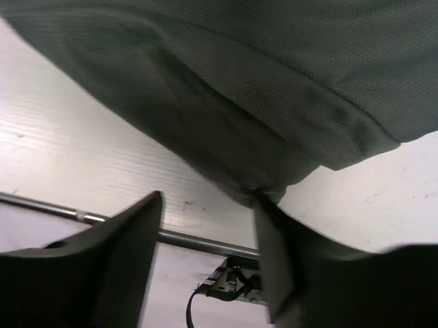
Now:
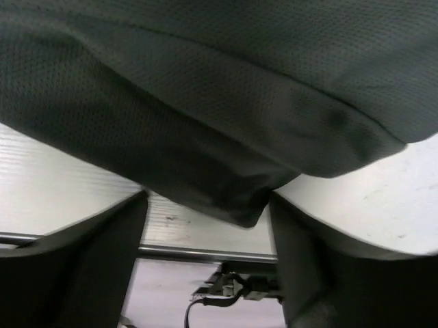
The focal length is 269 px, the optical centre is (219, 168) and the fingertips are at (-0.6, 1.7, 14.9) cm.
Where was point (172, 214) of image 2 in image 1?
[190, 199]
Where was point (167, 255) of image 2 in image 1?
[179, 243]
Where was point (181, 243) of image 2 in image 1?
[194, 231]
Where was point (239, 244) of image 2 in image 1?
[247, 237]
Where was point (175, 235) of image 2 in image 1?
[189, 221]
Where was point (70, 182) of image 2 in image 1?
[109, 157]
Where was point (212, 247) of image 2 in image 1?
[221, 239]
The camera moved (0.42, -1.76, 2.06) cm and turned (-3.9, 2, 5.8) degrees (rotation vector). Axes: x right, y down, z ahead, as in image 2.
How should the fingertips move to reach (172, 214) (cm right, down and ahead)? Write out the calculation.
In image 1: (190, 199)
Lens distortion: small
With the camera's turn undone = (190, 199) rotated by (3.9, -2, -5.8) degrees = (183, 184)
Parallax in y = 184 - 214 = -30 px
Pixels from centre = 184 - 168 = 16 px
Depth = (focal length · move down - pixels from centre · move ahead) / parallax = (269 · (-1.76) - 16 · 2.06) / (-30) = (-473.44 - 32.96) / (-30) = -506.4 / (-30) = 16.9 cm
Right of the camera = (x - centre x) · depth / focal length = (172 - 219) · 16.9 / 269 = -3.0 cm
Down from the camera = (y - centre y) · depth / focal length = (214 - 168) · 16.9 / 269 = 2.9 cm
Offset = (right, down, depth) - fingertips = (-3.0, 2.9, 16.9) - (-0.6, 1.7, 14.9) = (-2.4, 1.2, 2.0) cm
Between the fingers? no
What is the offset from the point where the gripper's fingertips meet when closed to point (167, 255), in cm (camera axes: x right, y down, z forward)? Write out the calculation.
In image 1: (179, 243)
Lens distortion: small
With the camera's turn undone = (179, 243) rotated by (3.9, -2, -5.8) degrees = (177, 228)
Parallax in y = 228 - 255 = -27 px
Pixels from centre = 228 - 168 = 60 px
Depth = (focal length · move down - pixels from centre · move ahead) / parallax = (269 · (-1.76) - 60 · 2.06) / (-27) = (-473.44 - 123.6) / (-27) = -597.04 / (-27) = 22.1 cm
Right of the camera ≈ -4.3 cm
Down from the camera ≈ 7.3 cm
Offset = (right, down, depth) - fingertips = (-4.3, 7.3, 22.1) - (-0.6, 1.7, 14.9) = (-3.7, 5.6, 7.2) cm
Between the fingers? no
